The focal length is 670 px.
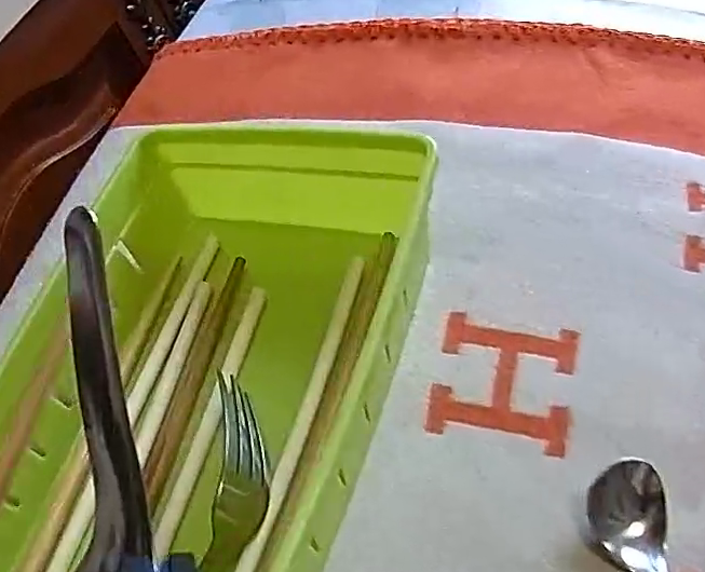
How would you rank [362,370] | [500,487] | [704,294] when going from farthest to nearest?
[704,294] → [500,487] → [362,370]

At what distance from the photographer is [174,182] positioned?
0.26m

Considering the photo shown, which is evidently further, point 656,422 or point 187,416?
point 187,416

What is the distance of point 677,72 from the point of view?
0.923 ft

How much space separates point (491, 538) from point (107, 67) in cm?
41.1

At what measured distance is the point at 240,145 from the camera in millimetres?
240

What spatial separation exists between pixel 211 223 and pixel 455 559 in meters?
0.16

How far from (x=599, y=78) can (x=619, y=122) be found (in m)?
0.03

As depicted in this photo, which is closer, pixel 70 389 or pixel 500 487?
pixel 500 487

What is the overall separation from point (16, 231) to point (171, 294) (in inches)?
7.67

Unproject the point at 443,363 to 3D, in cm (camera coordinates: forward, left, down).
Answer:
(21.5, -3.0, 2.4)

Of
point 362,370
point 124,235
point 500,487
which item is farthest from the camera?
point 124,235

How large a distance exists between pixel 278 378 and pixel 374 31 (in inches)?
8.10

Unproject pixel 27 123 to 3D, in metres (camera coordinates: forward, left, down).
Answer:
(0.378, 0.199, -0.111)

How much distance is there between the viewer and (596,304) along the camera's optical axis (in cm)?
21.8

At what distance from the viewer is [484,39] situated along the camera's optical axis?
0.32 metres

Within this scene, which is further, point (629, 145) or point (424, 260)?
point (629, 145)

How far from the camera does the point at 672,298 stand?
214mm

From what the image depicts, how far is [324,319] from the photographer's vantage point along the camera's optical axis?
23.1cm

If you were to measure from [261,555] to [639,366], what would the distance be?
13.4cm

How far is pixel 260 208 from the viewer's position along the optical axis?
260 mm

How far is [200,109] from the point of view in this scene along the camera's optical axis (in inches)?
12.88

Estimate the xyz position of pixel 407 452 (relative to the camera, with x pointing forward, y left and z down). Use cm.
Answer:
(19.8, -1.8, 5.0)
